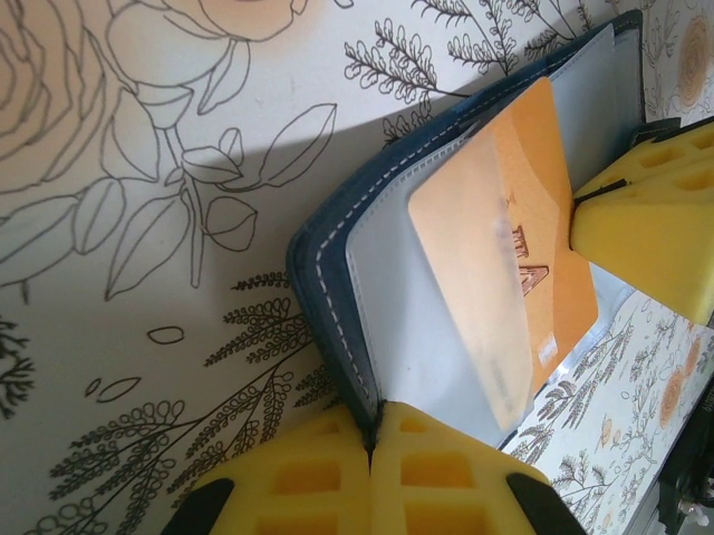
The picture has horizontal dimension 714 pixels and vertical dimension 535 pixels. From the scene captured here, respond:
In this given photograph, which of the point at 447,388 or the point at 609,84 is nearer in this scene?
the point at 447,388

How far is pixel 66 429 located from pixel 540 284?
11.3 cm

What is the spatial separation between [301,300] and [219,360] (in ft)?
0.058

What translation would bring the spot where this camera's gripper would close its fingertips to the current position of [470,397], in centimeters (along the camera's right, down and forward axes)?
(2.7, 0.0, 2.0)

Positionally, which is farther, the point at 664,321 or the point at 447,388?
the point at 664,321

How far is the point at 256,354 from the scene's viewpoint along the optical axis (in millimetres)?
80

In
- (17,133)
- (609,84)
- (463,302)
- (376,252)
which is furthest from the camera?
(609,84)

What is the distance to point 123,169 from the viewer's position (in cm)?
6.1

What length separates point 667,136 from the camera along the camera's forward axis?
0.439 feet

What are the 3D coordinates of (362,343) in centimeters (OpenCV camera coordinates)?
(0.0, 1.4, 8.2)

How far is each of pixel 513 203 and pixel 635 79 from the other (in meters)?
0.093

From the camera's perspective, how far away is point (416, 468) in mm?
69

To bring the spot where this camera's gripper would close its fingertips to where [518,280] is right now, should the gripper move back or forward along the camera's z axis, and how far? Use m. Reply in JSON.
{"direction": "forward", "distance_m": 0.022}

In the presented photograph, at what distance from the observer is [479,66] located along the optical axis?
0.104m

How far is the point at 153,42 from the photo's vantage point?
0.197ft

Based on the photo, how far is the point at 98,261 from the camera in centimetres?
6.1

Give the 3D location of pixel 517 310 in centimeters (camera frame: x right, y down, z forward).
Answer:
(4.3, 1.1, 11.8)

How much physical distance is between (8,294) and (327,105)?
5.7 cm

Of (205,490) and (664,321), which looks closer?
(205,490)

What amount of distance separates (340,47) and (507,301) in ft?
0.242

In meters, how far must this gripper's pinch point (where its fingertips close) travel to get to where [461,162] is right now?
0.061

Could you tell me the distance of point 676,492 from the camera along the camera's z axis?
304 mm

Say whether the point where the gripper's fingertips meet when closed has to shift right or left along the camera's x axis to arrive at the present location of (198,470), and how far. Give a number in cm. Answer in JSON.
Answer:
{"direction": "left", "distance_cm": 3.1}

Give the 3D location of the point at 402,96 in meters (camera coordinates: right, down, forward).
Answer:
(0.009, -0.036, 0.091)

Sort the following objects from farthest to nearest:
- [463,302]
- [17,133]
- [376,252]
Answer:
1. [463,302]
2. [376,252]
3. [17,133]

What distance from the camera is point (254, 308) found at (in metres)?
0.078

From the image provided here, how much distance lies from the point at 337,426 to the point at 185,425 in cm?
2.7
